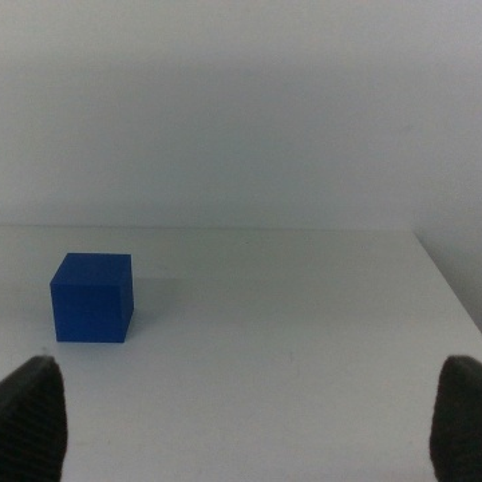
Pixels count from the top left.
Planning a pinch grasp on the blue cube at (94,297): how wide is it (mm)? Leave out the unit. -> 62
what depth is the blue cube at (94,297) at
Report lengths in mm. Leave out the unit. -> 437
